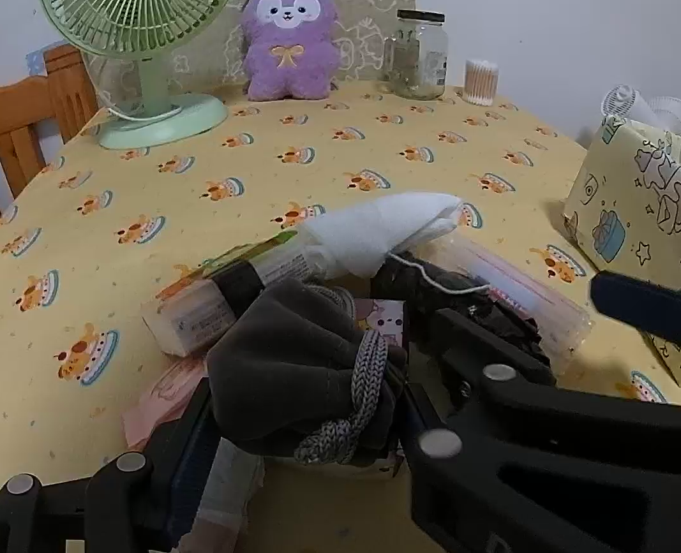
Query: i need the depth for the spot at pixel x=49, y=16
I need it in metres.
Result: about 0.226 metres
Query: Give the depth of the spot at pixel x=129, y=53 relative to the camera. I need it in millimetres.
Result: about 308 millimetres
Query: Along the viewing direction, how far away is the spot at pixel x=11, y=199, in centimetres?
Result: about 59.0 centimetres
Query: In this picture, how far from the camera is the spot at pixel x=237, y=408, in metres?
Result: about 0.088 metres
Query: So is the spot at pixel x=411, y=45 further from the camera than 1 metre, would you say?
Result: nope
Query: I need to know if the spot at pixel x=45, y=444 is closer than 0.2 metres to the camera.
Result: yep
